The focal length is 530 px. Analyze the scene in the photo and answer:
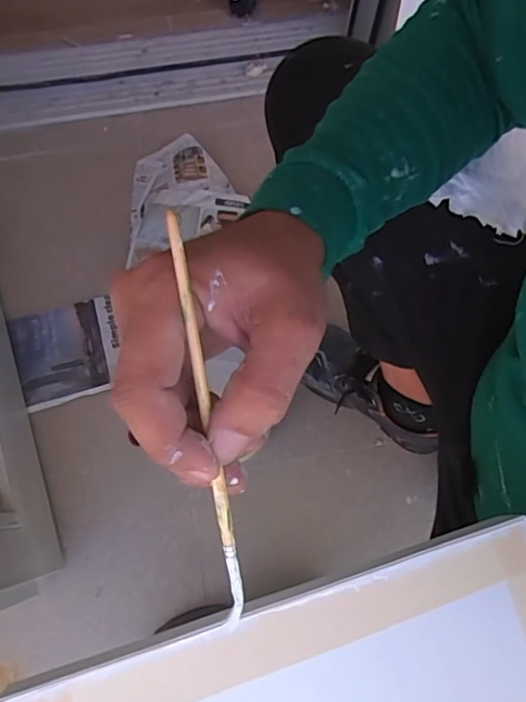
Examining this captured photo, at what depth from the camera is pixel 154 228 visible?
0.839 metres

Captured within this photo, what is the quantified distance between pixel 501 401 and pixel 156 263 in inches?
10.58

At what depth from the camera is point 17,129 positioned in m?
0.962

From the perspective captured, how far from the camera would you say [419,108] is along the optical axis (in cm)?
31.3

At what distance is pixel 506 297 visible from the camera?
439 mm

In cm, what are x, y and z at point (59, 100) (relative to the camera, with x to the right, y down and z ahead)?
(-36.8, -45.3, 95.5)

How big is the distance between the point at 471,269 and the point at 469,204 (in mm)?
56

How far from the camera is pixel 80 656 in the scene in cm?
72.0

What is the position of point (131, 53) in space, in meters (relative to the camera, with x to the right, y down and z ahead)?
(-0.236, -0.537, 0.952)

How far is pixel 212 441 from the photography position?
0.667 feet

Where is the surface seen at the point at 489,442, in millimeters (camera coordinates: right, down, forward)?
(162, 65, 377)

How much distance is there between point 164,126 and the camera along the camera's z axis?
958 millimetres

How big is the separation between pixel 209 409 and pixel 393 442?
0.645 metres

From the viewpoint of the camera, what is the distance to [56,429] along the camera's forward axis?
807 millimetres

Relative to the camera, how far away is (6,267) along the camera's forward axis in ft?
2.903

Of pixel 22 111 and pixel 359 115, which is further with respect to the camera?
pixel 22 111

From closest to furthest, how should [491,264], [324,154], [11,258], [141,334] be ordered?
[141,334], [324,154], [491,264], [11,258]

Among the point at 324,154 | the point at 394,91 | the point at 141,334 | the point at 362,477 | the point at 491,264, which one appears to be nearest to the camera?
the point at 141,334

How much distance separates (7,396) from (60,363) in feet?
0.297

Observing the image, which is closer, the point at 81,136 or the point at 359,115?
the point at 359,115

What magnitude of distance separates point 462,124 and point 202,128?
716 millimetres

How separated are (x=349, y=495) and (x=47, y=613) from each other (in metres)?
0.458

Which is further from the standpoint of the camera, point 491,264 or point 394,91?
point 491,264
